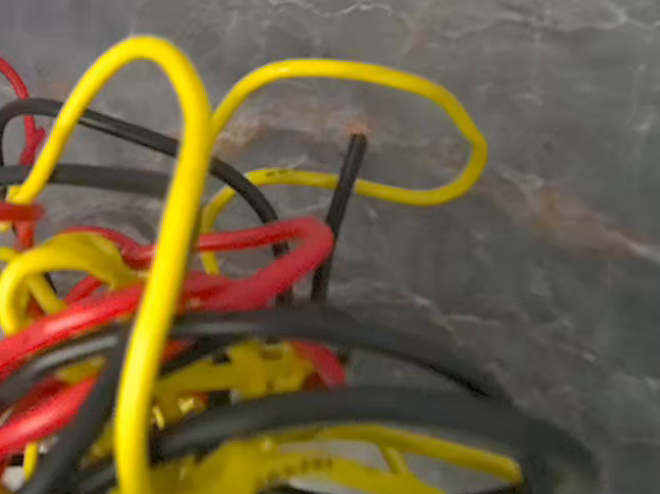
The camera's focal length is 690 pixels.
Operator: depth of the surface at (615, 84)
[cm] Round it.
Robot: 17 cm.
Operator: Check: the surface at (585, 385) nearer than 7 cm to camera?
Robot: No.
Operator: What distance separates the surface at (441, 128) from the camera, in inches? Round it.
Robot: 7 in.
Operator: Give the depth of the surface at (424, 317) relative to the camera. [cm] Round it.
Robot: 17 cm.
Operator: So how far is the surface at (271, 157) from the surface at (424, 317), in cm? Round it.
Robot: 5 cm.
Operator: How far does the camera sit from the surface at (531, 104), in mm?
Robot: 168 mm.
